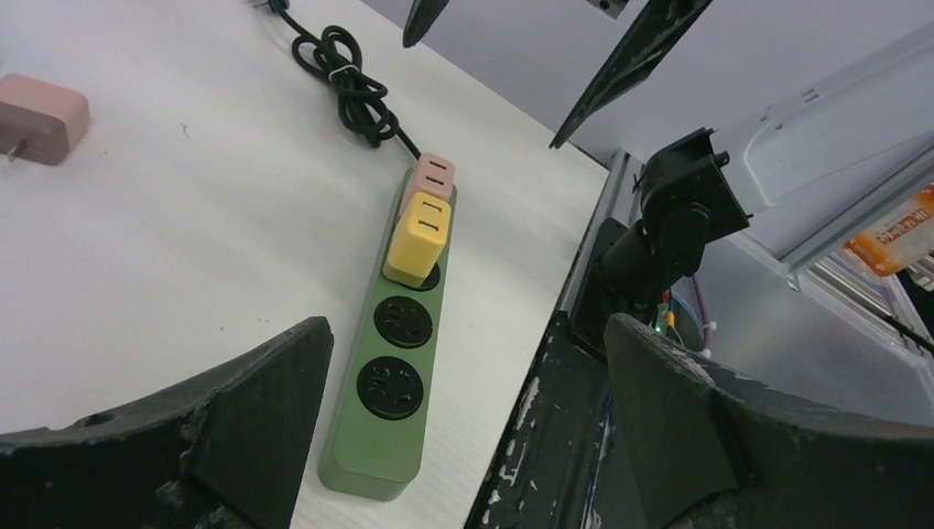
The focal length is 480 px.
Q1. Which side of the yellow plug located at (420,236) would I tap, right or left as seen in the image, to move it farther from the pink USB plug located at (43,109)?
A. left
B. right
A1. A

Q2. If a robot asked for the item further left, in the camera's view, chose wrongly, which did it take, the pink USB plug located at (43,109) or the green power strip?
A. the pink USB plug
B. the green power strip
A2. B

